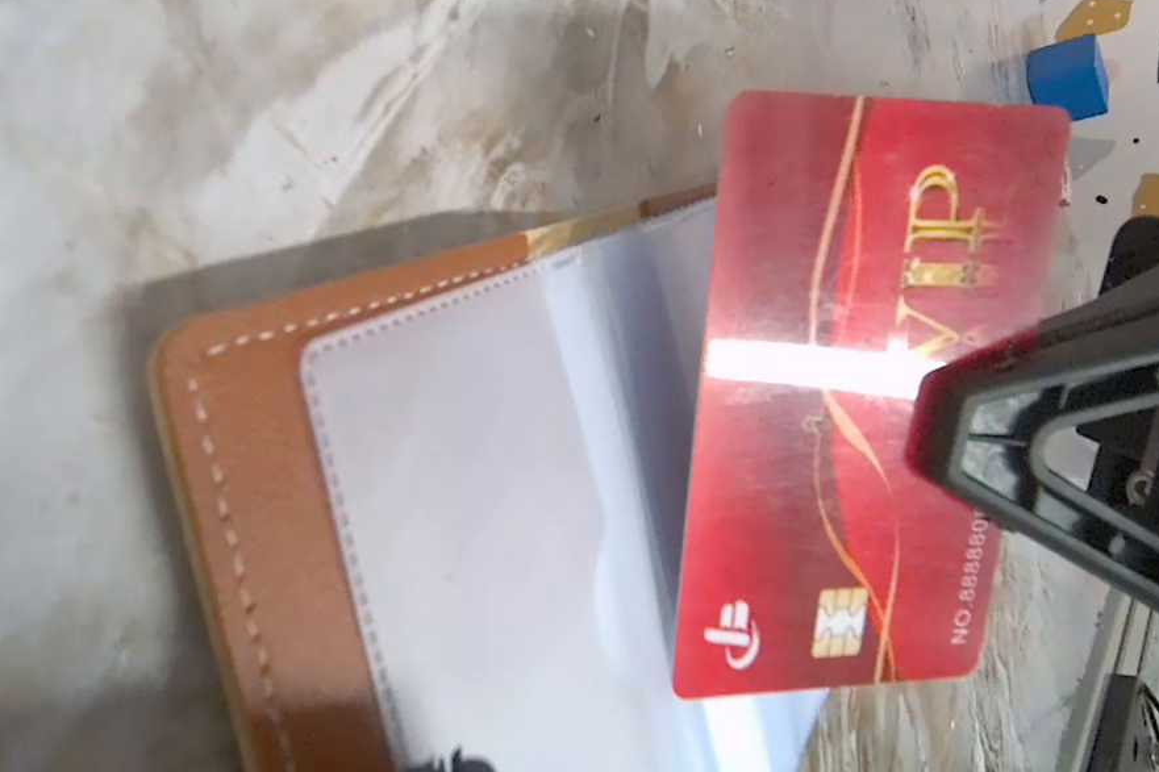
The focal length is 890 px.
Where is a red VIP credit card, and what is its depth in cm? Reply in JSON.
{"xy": [866, 362], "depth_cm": 13.1}
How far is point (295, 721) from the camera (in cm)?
9.1
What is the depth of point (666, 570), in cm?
14.3
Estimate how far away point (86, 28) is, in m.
0.09
